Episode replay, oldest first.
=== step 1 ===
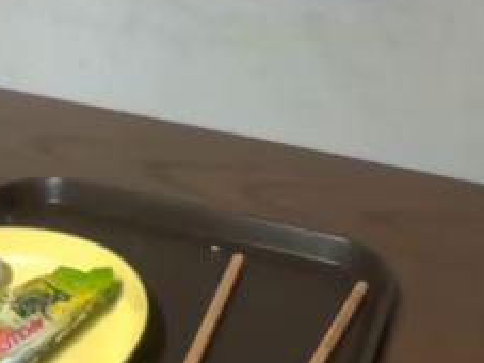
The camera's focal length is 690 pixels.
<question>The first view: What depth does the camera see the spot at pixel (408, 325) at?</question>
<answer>402mm</answer>
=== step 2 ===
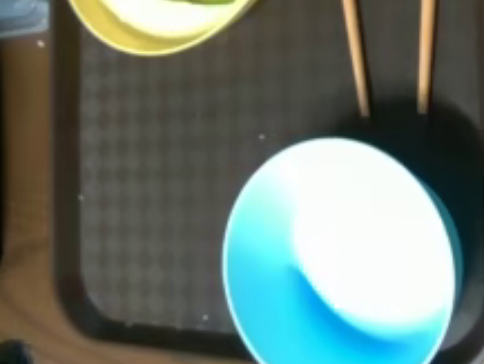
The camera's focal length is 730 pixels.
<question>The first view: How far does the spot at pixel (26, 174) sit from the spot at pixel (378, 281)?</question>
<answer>303mm</answer>
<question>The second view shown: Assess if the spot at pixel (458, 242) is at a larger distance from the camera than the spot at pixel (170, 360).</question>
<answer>no</answer>
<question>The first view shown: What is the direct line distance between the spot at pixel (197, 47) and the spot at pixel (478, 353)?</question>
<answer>388mm</answer>
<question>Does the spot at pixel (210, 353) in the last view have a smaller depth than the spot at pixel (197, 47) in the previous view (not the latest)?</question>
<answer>yes</answer>
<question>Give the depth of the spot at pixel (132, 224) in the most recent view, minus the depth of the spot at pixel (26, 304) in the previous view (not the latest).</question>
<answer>90mm</answer>
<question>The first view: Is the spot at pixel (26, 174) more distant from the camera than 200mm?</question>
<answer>yes</answer>
